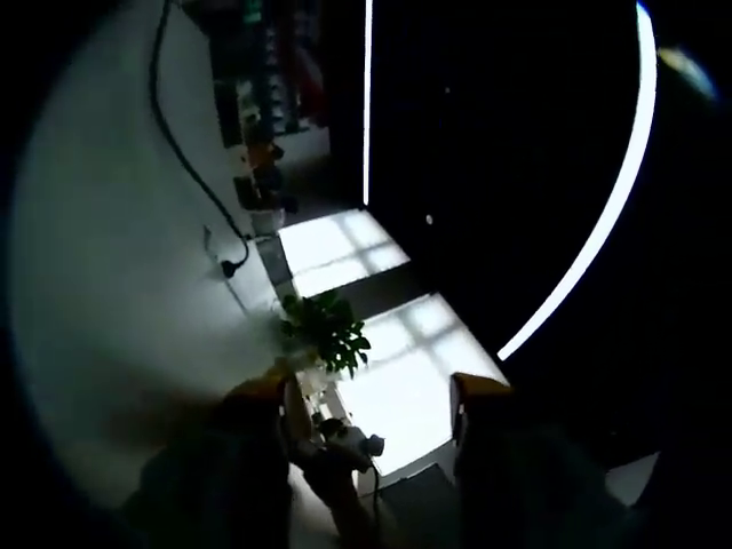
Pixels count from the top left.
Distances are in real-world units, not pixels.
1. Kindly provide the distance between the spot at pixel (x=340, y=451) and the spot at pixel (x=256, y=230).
Estimated: 2.52 meters.
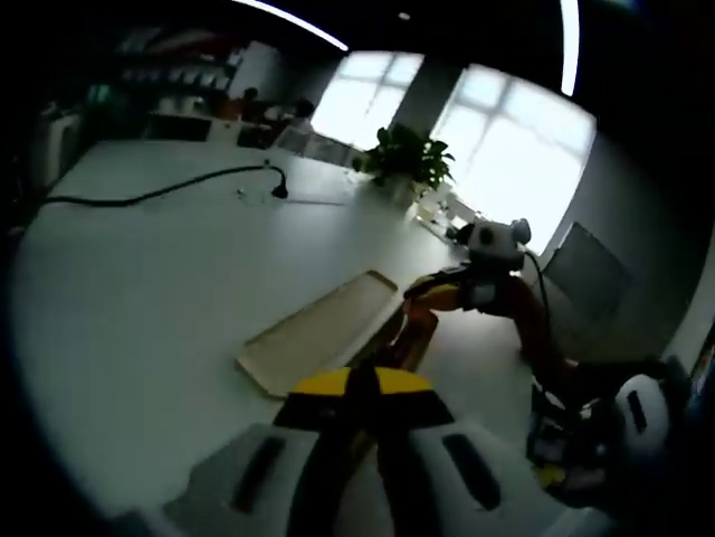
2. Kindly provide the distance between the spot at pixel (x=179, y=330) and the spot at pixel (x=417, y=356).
Estimated: 0.22 meters.
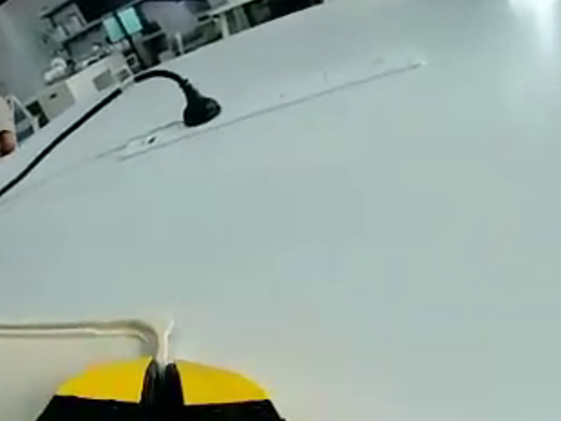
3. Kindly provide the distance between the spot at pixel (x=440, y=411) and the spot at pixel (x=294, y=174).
Estimated: 0.15 meters.
